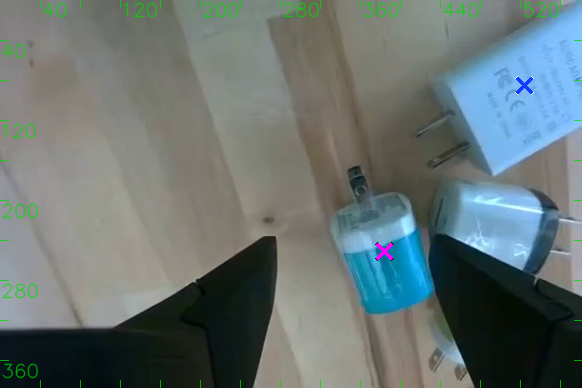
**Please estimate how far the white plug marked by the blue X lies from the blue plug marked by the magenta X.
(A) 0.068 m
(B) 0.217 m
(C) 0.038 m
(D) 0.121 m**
A

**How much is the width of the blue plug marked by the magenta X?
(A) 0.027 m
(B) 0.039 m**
A

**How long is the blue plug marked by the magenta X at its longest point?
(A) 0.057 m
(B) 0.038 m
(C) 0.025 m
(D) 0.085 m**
A

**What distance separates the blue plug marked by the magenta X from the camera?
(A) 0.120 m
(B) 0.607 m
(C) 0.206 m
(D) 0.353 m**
A

